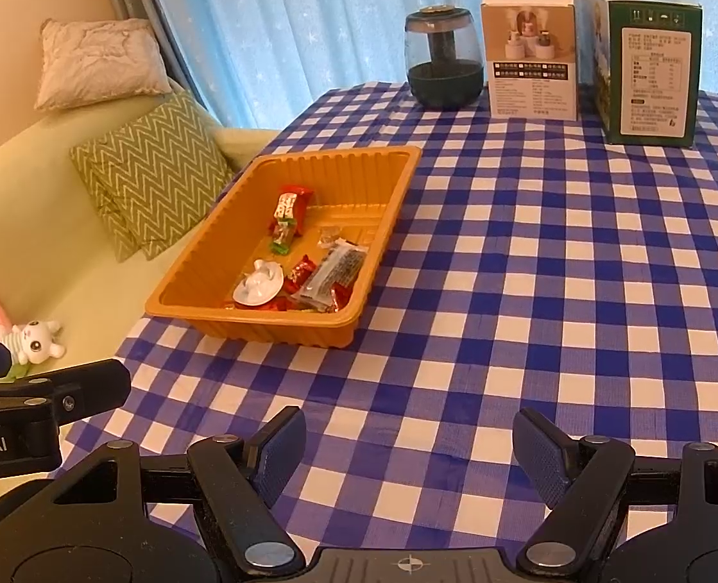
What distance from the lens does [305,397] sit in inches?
15.24

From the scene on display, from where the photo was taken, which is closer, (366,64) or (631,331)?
(631,331)

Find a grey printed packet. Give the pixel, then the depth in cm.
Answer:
[337, 265], 46.3 cm

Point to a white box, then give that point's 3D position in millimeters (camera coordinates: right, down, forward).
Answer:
(529, 53), at (235, -343, 594)

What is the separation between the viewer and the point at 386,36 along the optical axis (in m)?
1.034

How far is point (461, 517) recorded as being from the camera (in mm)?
283

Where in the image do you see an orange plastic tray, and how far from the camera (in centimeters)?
(180,307), 40.8 centimeters

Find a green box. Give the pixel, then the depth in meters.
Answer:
(645, 63), 0.472 meters

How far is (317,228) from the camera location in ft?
1.834

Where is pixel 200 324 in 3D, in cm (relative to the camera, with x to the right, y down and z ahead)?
(-15.3, 3.1, 44.4)

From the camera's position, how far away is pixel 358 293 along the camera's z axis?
1.199 ft

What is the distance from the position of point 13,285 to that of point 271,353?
1157 mm

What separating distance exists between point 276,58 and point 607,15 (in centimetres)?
103.7

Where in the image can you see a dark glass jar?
[444,57]

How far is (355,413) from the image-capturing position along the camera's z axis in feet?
1.196

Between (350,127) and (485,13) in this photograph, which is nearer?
(485,13)

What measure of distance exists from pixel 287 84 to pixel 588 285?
3.892 feet

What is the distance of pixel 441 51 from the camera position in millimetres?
700

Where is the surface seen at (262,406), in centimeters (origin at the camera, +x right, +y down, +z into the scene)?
(-8.2, 9.5, 39.0)

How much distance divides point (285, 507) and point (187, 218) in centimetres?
113.9

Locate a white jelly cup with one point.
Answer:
(257, 283)

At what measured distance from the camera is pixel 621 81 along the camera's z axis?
0.501 meters

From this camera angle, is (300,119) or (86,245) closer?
(300,119)
